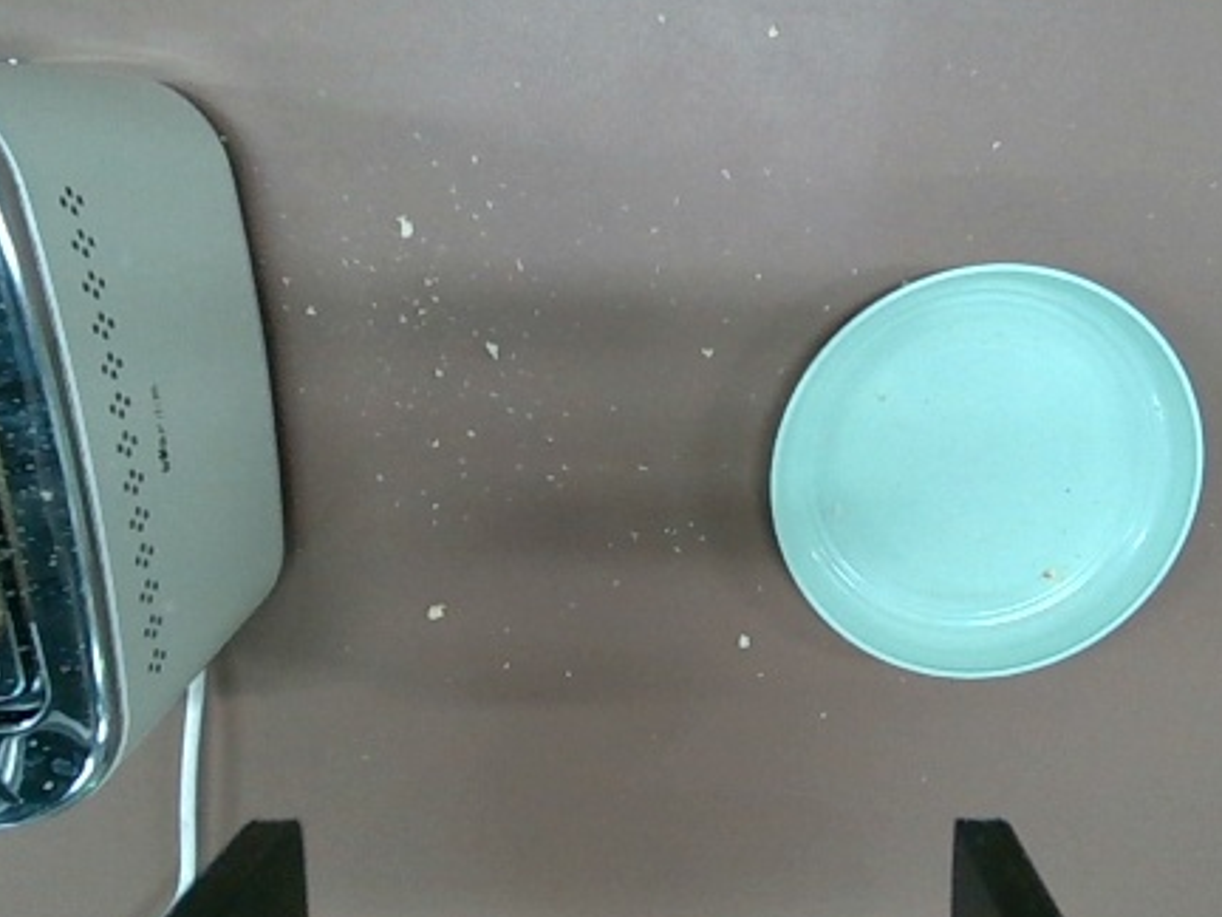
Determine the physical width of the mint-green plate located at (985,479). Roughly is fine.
About 20 centimetres across.
